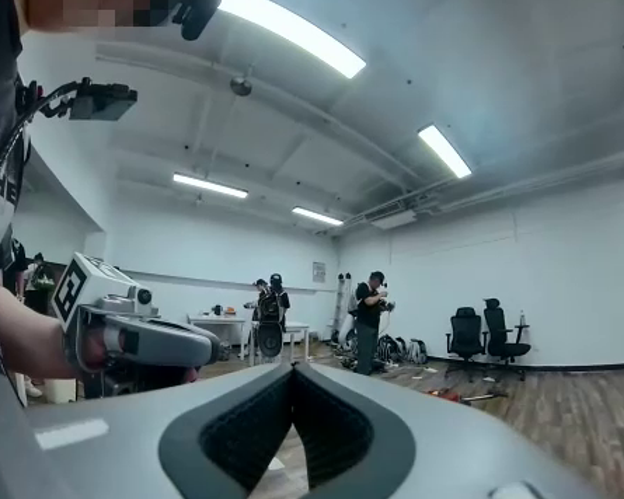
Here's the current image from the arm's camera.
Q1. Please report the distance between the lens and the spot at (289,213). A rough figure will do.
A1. roughly 514 cm

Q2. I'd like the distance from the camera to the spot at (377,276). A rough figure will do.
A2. roughly 297 cm

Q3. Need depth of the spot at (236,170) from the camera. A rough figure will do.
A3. roughly 359 cm

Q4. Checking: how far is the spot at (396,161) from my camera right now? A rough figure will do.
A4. roughly 331 cm

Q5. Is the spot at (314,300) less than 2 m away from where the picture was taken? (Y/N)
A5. N

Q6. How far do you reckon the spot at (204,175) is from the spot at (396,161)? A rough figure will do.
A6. roughly 324 cm

